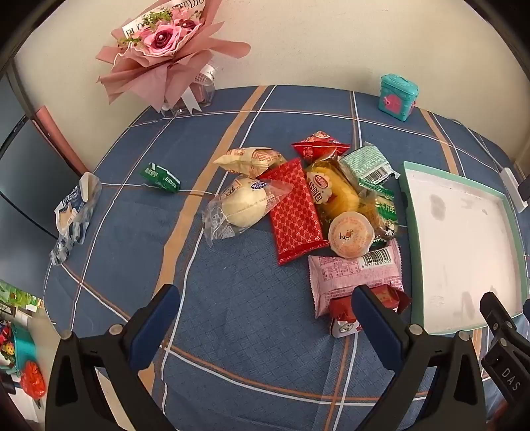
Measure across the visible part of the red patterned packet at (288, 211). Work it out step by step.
Real size: about 5.5 cm
Edge pixels: (269, 218), (314, 203)
Size in pixels = sqrt((314 - 269)^2 + (218 - 203)^2) = 47 px
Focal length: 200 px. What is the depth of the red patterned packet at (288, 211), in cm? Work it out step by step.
Distance from the camera = focal length * real size / size in pixels = 200 * 5.5 / 47 = 23.4 cm
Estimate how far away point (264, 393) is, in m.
0.15
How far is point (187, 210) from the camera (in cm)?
27.5
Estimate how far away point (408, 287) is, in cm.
17.9
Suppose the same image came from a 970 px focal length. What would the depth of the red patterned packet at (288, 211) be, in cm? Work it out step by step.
Distance from the camera = focal length * real size / size in pixels = 970 * 5.5 / 47 = 113.5 cm
